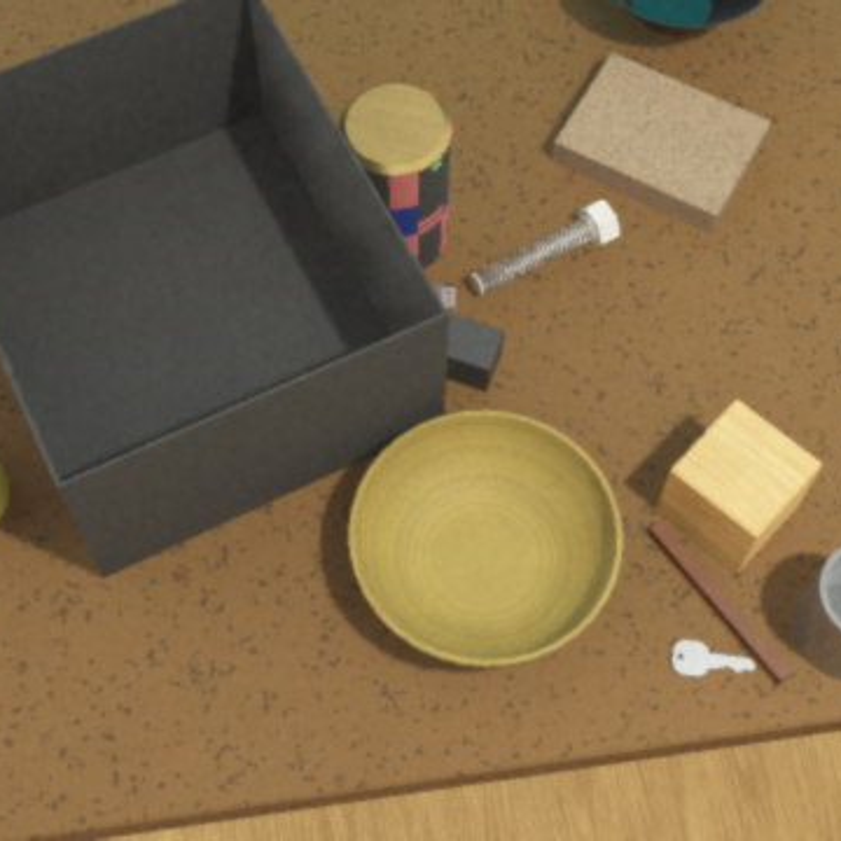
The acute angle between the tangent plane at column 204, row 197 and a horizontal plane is 0°.
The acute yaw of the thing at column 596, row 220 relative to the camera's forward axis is 59°.
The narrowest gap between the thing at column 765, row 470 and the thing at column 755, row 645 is 0.7 cm.
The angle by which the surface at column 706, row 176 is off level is 0°.
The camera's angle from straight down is 26°.
